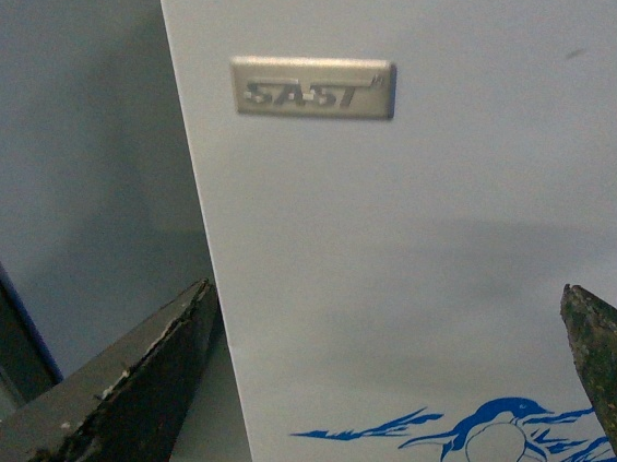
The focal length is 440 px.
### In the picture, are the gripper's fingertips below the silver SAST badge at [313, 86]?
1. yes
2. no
1

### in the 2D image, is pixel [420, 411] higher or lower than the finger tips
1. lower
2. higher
1

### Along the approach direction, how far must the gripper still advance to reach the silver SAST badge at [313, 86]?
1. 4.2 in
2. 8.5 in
1

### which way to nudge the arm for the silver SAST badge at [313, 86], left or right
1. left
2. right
1

